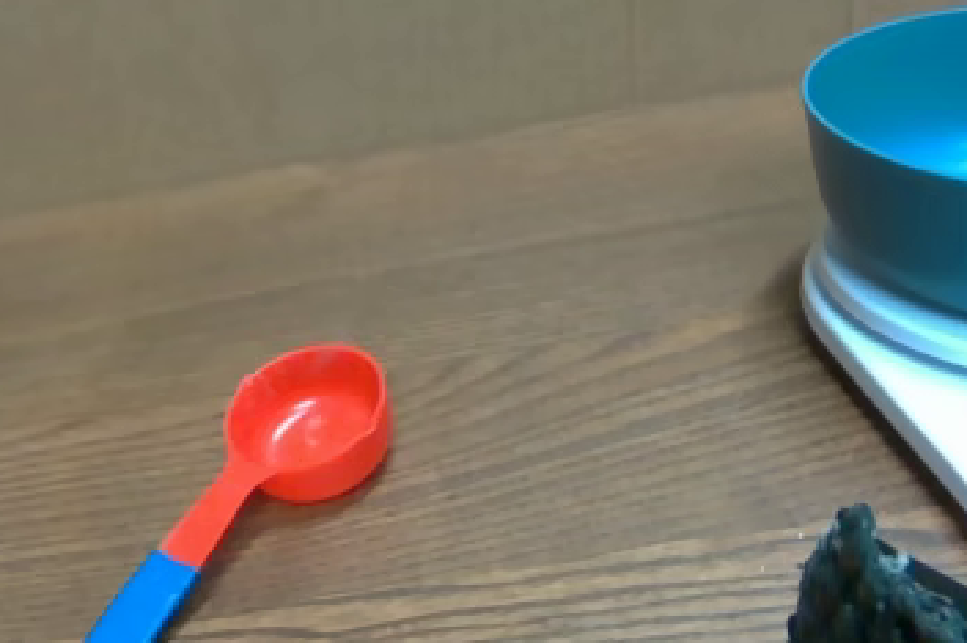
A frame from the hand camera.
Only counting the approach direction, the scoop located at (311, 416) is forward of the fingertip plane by 22 centimetres.
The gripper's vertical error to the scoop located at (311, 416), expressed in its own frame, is 14 centimetres down.
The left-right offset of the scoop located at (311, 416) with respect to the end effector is 3 centimetres left.
